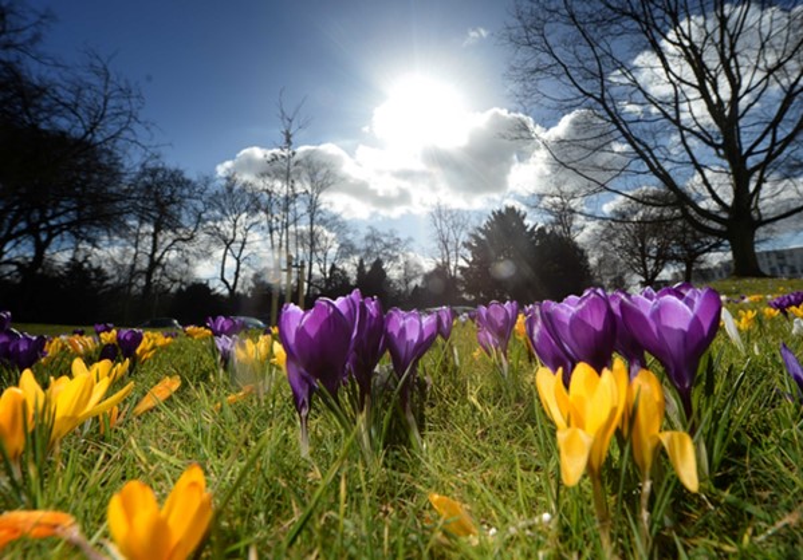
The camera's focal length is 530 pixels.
* **depth reading for the purple crocus flower seen at (674, 330):** 26.1 cm.
* **the spot at pixel (607, 411) camera range:** 19.3 cm.
* **sensor-to-spot at pixel (613, 394) distance:** 19.4 cm.
* **distance from camera to the spot at pixel (587, 340):** 28.1 cm.
